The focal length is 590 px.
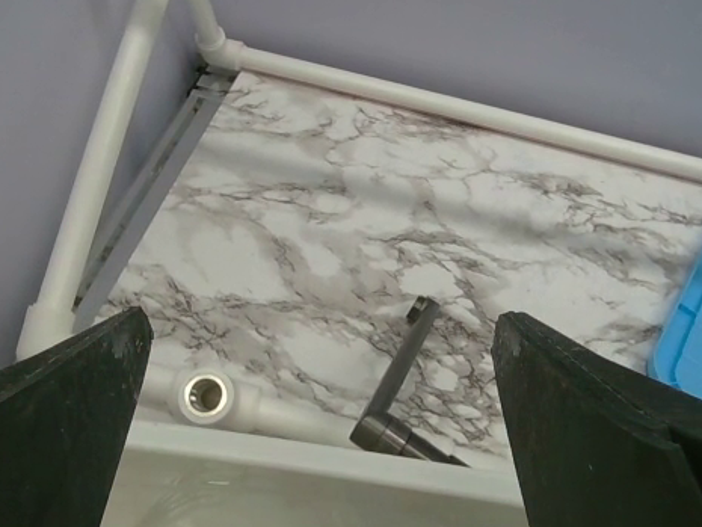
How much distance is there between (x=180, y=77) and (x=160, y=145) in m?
0.09

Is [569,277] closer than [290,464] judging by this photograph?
No

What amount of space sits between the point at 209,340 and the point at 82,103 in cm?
22.7

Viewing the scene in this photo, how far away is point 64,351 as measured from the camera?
0.370ft

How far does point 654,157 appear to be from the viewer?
0.67 meters

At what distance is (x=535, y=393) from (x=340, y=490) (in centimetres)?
17.6

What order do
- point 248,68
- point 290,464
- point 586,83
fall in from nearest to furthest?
1. point 290,464
2. point 586,83
3. point 248,68

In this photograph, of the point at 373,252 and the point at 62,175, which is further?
the point at 373,252

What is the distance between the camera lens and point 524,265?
57.5 cm

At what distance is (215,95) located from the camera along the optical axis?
67.5cm

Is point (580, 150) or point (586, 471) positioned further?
point (580, 150)

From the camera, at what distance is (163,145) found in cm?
63.5

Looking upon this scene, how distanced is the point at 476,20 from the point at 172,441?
52.2cm

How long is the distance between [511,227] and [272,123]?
11.03 inches

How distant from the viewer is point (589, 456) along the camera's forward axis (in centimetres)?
9.2

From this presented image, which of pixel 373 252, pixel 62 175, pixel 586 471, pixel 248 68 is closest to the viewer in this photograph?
pixel 586 471

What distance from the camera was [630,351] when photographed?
0.53 metres

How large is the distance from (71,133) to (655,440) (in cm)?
51.4

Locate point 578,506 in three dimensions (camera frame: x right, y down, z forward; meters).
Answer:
(0.037, 0.040, 0.097)

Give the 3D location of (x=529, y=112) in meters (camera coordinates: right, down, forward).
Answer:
(0.208, -0.176, 0.685)

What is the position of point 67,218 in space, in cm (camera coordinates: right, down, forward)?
(-21.8, -3.5, 45.0)

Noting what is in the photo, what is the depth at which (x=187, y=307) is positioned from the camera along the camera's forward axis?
50.1cm

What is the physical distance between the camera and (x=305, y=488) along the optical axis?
0.28m
